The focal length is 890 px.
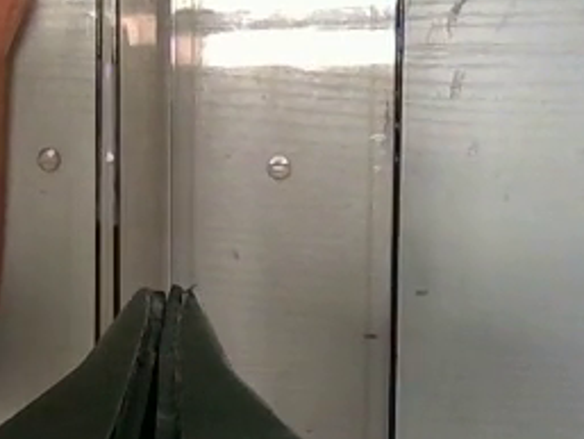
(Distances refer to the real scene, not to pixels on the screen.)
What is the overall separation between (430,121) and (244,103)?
0.197 feet

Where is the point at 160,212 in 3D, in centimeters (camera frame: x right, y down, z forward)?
(-4.5, -0.2, 30.0)

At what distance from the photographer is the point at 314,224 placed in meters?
0.295

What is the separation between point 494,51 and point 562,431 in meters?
0.122

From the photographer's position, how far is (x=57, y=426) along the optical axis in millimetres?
88

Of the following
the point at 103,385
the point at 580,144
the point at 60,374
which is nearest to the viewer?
the point at 103,385

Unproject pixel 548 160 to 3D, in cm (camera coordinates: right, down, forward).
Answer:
(7.9, -1.8, 28.5)

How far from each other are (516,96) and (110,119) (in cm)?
13.2

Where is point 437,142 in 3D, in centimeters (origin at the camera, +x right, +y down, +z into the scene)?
(4.5, -2.5, 28.8)

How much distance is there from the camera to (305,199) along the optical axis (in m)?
0.294

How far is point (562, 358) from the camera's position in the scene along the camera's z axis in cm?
29.1

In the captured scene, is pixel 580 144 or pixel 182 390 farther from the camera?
pixel 580 144

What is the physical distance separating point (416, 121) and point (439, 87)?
1.3 centimetres

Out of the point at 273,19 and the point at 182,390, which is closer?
the point at 182,390

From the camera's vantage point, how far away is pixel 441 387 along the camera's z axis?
0.970 ft

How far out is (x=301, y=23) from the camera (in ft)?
0.948

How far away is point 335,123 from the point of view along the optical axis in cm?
29.1

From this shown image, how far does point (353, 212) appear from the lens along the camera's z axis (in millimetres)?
293

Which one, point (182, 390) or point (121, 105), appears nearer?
point (182, 390)

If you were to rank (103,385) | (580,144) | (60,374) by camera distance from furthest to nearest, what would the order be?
1. (60,374)
2. (580,144)
3. (103,385)

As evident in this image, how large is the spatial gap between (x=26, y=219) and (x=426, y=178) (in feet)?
0.449

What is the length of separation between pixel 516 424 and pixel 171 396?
21.9 cm

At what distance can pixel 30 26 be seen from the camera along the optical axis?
0.978 feet
